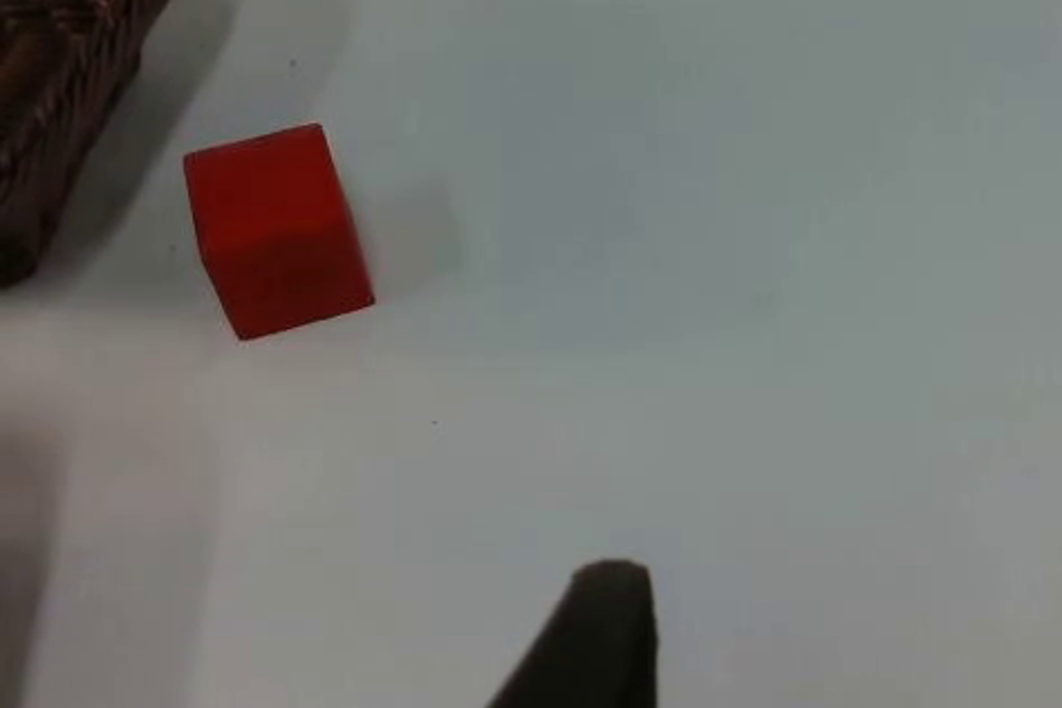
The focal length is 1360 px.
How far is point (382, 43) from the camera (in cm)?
59.0
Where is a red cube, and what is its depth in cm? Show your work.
Location: (276, 231)
Opposite edges: (250, 139), (300, 323)
Apparent size = √((300 − 250)² + (323 − 139)²) = 191 px
Actual size ≈ 6.7 cm
Distance from the camera = focal length × actual size / apparent size = 1360 × 6.7 / 191 = 47.7 cm
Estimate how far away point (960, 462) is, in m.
0.449
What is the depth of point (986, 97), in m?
0.562
